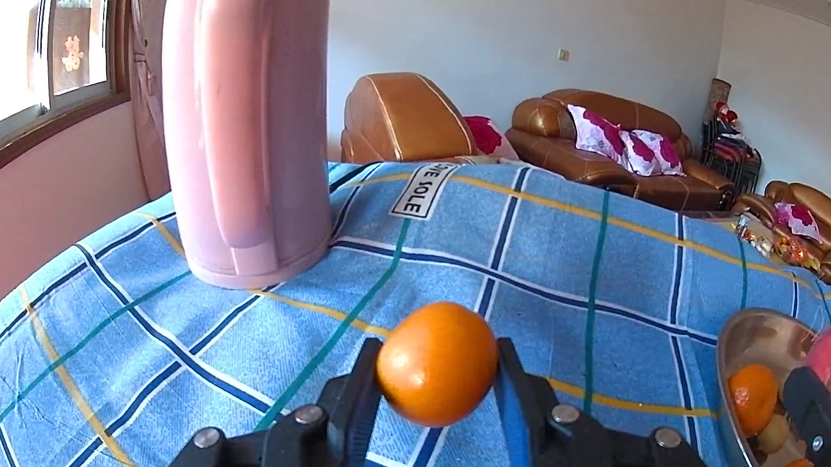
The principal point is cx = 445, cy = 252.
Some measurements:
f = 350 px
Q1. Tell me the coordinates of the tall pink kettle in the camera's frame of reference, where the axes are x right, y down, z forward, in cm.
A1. (-8.0, -9.8, 10.5)

